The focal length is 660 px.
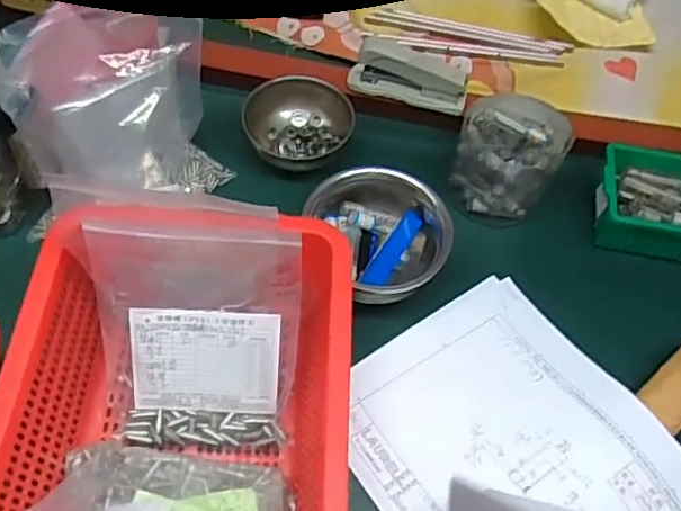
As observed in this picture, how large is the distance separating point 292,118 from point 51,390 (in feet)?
1.13

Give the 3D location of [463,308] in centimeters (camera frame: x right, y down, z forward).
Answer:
(11.0, 4.8, 59.3)

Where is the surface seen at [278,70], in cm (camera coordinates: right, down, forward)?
(-6.8, -20.4, 72.6)

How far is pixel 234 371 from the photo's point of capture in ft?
1.65

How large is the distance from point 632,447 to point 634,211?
0.693 feet

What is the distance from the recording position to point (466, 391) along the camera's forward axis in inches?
21.42

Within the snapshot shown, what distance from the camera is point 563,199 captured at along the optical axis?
0.74 metres

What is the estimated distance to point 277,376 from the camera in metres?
0.51

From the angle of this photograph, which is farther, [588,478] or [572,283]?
[572,283]

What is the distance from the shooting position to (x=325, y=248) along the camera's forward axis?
19.88 inches

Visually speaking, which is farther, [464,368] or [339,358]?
[464,368]

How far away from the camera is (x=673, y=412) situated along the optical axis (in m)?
0.53

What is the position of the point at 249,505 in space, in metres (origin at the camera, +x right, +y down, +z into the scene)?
(-0.063, 0.172, 0.452)

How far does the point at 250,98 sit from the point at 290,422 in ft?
1.03

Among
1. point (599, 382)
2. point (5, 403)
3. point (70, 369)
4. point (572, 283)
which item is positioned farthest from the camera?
point (572, 283)

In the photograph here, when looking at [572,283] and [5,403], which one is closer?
[5,403]

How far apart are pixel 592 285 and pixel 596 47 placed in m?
0.27

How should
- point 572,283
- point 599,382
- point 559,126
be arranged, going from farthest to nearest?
point 572,283 → point 559,126 → point 599,382

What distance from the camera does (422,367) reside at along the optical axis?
55.8 cm

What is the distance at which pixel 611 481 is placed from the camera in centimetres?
49.5

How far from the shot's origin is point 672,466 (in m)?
0.50

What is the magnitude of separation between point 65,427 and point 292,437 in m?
0.17

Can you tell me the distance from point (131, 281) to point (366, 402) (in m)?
0.21
